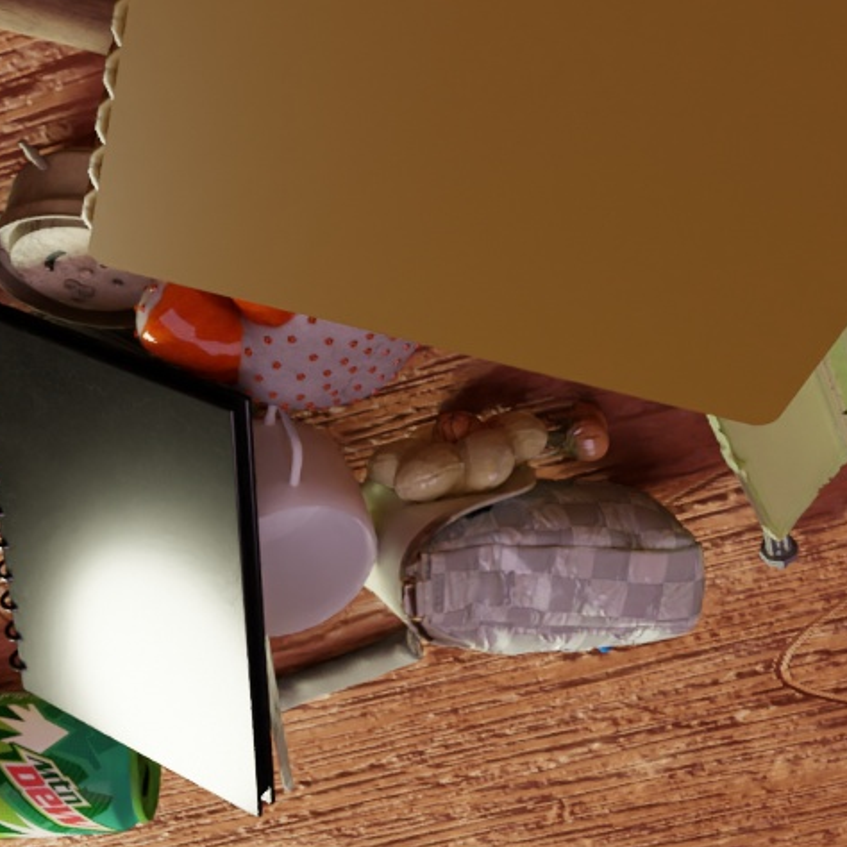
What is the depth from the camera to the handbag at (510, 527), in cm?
83.6
